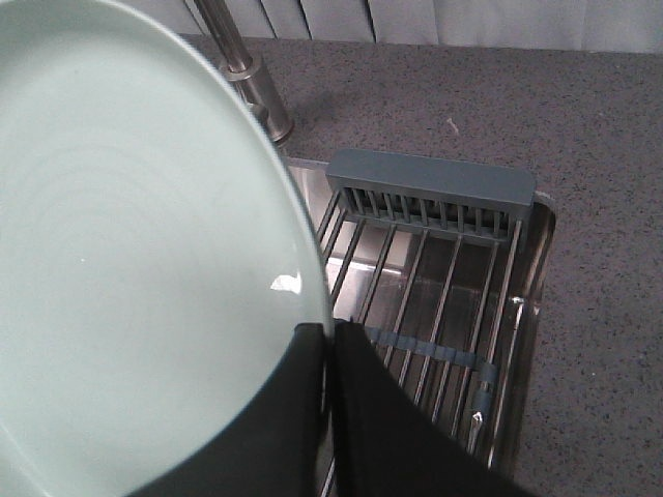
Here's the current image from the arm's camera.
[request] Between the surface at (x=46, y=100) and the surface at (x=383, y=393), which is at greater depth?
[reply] the surface at (x=46, y=100)
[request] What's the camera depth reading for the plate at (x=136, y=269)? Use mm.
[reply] about 172 millimeters
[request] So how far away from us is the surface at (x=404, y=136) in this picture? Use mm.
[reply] about 512 millimeters
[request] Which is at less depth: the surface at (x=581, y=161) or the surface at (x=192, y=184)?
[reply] the surface at (x=192, y=184)
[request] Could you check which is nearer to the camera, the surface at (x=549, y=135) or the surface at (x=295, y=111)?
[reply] the surface at (x=549, y=135)
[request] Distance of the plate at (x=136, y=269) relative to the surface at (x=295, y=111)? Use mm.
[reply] about 422 millimeters
